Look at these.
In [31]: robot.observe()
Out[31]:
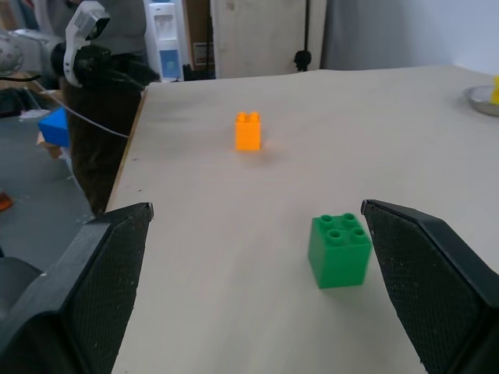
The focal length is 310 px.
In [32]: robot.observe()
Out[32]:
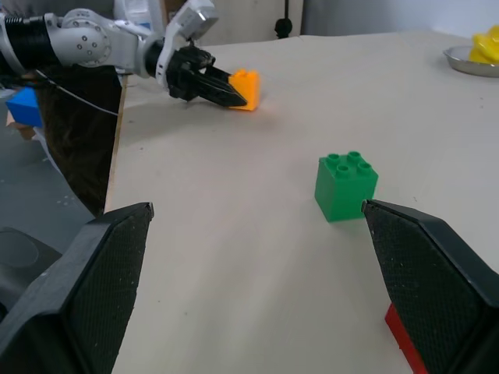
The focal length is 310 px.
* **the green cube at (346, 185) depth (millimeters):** 215
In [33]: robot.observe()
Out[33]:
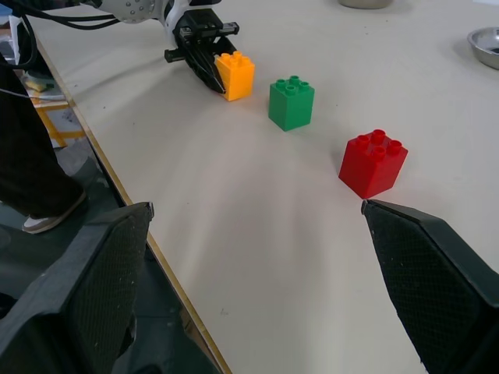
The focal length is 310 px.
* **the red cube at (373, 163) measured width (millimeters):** 44
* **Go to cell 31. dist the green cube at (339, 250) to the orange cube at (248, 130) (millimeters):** 221
